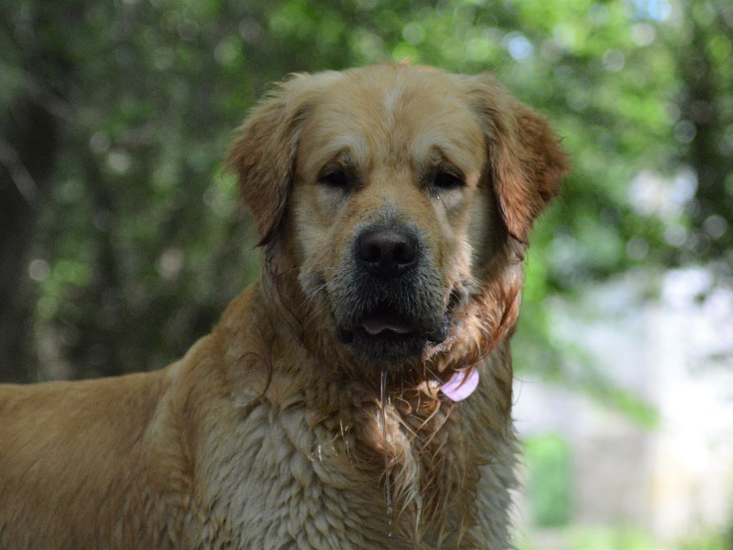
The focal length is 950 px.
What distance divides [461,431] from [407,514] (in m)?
0.41

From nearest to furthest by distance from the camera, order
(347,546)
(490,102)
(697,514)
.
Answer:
(347,546) < (490,102) < (697,514)

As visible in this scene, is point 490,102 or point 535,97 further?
point 535,97

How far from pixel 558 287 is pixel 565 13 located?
492cm

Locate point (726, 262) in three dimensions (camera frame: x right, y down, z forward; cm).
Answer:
(434, -15, 1144)

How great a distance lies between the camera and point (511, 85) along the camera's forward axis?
11475mm

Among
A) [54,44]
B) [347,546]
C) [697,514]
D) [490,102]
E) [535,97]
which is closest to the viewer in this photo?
[347,546]

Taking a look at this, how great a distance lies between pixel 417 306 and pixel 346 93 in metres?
0.99

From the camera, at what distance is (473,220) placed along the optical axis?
3.87 m

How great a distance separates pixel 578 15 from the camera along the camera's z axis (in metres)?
13.0

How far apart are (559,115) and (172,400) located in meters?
9.12

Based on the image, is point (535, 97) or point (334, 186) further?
point (535, 97)

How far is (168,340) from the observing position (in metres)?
12.6

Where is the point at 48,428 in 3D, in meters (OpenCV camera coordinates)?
(-1.30, 0.62, 3.88)

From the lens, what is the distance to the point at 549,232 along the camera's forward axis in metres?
14.1

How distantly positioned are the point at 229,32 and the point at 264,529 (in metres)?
7.27

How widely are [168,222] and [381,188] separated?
359 inches

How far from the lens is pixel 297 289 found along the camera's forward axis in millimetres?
3804

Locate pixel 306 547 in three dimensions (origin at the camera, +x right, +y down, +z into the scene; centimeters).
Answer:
(-21, 98, 341)

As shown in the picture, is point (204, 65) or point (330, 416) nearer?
point (330, 416)

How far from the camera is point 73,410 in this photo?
3944mm

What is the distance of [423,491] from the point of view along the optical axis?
363 cm

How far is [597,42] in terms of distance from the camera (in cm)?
1322
